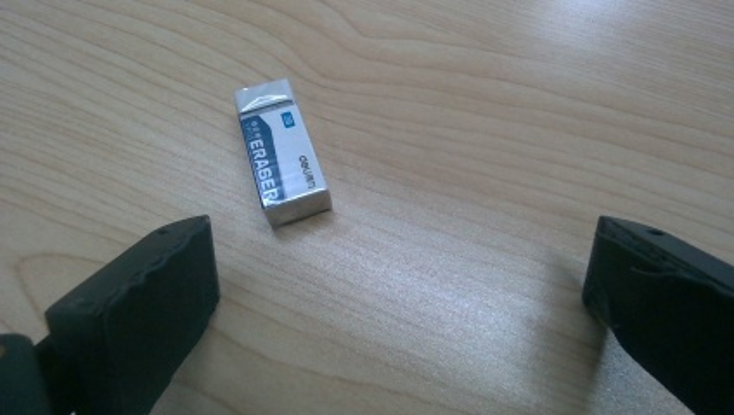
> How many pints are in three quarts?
6 pints
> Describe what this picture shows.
A wrapped eraser with a blue and white label lies on a light wood-grain surface, with dark gripper fingers at the left and right edges.
> For this image, determine the depth of the surface at (658, 315). Don't use digits.
Seven centimetres
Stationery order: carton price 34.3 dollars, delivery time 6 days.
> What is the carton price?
34.3 dollars
> Give me the range from the camera to the small white eraser at (281, 151). Don't use digits.
Ten centimetres
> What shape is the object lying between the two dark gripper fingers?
It is a small rectangular block.
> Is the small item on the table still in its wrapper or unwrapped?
It is still in its wrapper.
